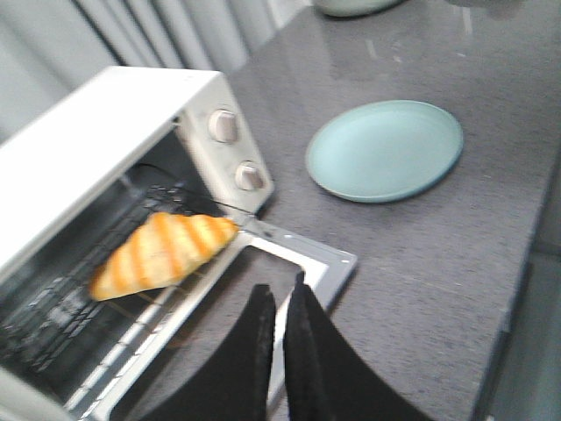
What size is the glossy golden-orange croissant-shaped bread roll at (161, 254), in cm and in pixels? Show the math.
Physical size ≈ 12.0 cm
Opposite edges: (112, 298), (205, 215)
Apparent size = √((205 − 112)² + (298 − 215)²) = 125 px
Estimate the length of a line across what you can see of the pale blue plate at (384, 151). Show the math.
Physical size ≈ 19.8 cm
Opposite edges: (306, 162), (462, 141)
Apparent size = √((462 − 306)² + (162 − 141)²) = 157 px
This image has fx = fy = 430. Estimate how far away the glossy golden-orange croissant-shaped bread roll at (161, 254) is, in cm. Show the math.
Distance from the camera = focal length × physical size / apparent size = 430 × 12.0 / 125 = 41.3 cm
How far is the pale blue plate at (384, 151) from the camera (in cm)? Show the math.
Distance from the camera = focal length × physical size / apparent size = 430 × 19.8 / 157 = 54.2 cm
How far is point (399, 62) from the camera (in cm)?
75.8
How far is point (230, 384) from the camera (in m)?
0.07
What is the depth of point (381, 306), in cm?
42.9
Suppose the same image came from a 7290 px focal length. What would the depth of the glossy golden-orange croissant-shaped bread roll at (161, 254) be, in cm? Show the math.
Distance from the camera = focal length × physical size / apparent size = 7290 × 12.0 / 125 = 699.8 cm
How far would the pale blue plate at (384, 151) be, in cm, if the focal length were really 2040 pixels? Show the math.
Distance from the camera = focal length × physical size / apparent size = 2040 × 19.8 / 157 = 257.3 cm
